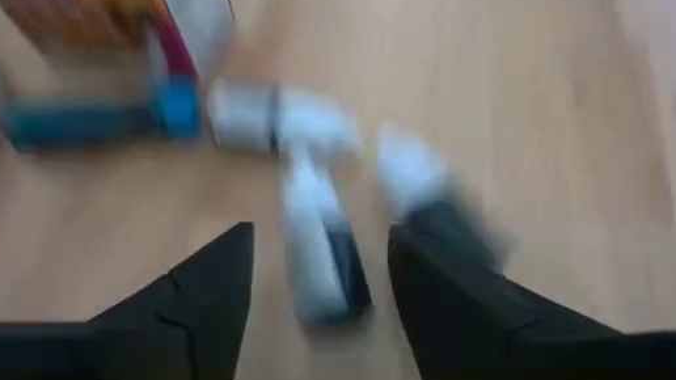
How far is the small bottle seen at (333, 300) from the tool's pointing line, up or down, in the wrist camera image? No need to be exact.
down by 1 cm
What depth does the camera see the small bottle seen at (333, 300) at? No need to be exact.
10 cm
